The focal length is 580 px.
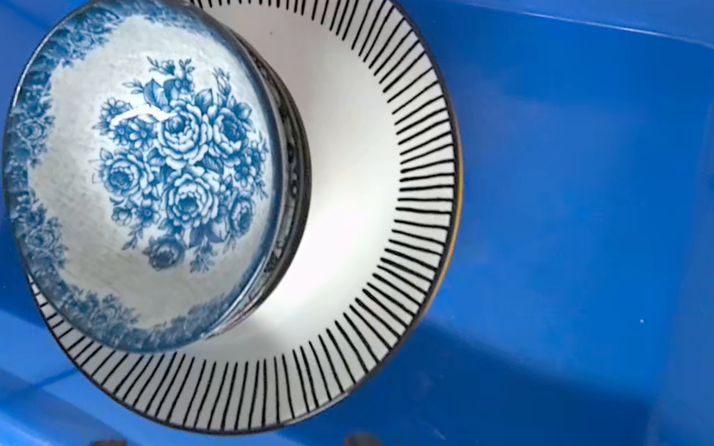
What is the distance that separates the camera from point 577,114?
0.940 ft

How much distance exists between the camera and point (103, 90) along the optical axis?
219 millimetres

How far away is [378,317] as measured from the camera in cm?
24.4

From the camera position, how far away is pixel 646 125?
0.28 meters

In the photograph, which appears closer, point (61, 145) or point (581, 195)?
point (61, 145)

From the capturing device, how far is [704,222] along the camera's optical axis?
269mm

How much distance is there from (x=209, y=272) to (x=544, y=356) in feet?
0.50

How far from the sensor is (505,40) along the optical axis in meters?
0.29

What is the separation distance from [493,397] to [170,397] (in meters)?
0.14

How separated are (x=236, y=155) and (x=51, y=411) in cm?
12.1

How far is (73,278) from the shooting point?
8.30 inches

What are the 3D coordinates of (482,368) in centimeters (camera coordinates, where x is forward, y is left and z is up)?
(28.5, -5.1, -5.8)

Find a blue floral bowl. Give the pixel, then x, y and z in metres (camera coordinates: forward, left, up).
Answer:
[150, 172], at (0.236, 0.089, 0.020)

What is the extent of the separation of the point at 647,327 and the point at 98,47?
24.9cm

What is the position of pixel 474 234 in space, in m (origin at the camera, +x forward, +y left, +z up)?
(0.288, -0.050, -0.003)

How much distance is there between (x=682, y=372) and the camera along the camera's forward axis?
26.3 cm

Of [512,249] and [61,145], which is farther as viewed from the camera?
[512,249]

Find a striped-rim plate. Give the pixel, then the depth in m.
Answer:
[391,164], 0.256 m

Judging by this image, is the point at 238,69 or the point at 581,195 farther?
the point at 581,195
